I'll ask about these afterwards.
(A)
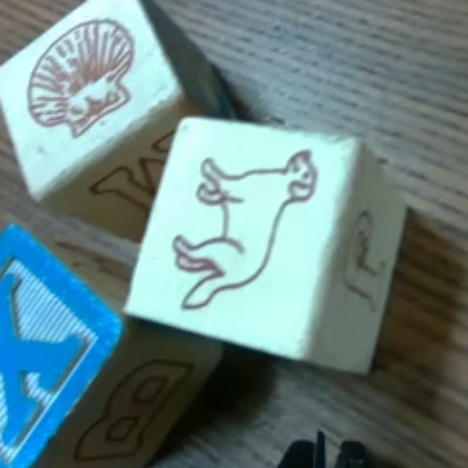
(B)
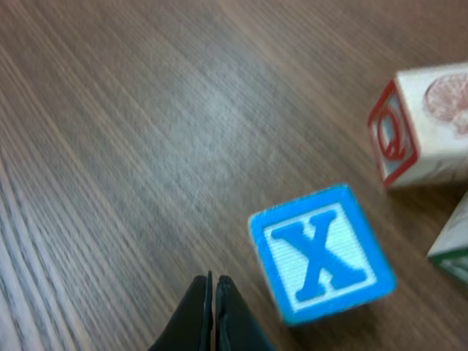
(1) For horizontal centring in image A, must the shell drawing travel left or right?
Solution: right
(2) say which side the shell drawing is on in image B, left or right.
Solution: right
